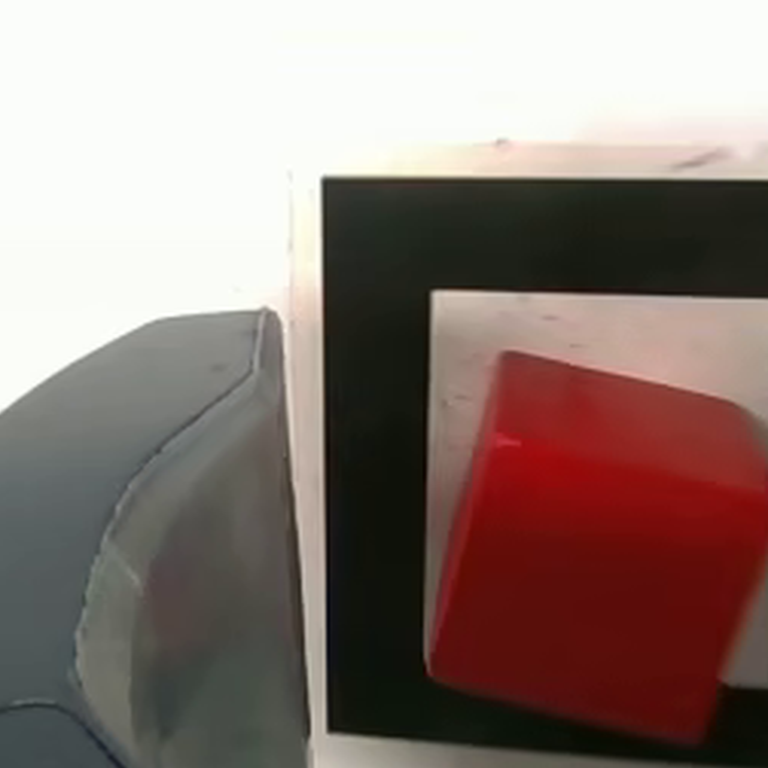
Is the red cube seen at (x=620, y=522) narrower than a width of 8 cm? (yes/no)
Yes
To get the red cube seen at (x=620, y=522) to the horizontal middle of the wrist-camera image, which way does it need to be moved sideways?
Left
